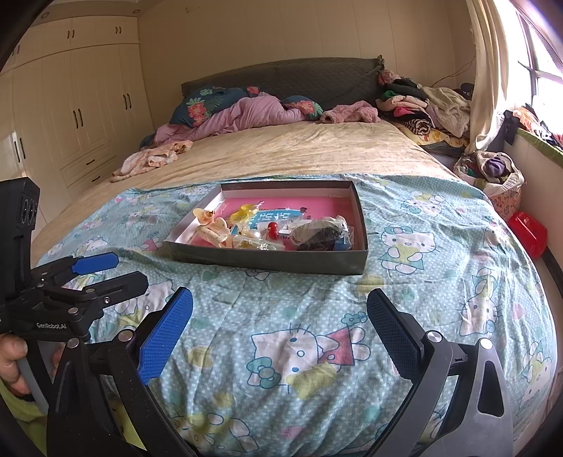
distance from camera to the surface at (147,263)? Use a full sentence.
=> From where the picture was taken, the surface at (147,263) is about 323 millimetres away.
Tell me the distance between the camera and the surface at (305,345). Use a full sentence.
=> From the look of it, the surface at (305,345) is 200 millimetres from the camera.
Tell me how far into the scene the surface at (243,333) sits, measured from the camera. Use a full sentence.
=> Seen from the camera, the surface at (243,333) lies at a depth of 218 millimetres.
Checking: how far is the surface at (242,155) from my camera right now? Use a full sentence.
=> In camera coordinates, the surface at (242,155) has a depth of 815 millimetres.
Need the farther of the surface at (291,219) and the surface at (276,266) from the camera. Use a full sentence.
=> Of the surface at (291,219) and the surface at (276,266), the one farther from the camera is the surface at (291,219).
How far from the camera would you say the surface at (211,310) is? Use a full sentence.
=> In camera coordinates, the surface at (211,310) has a depth of 251 millimetres.
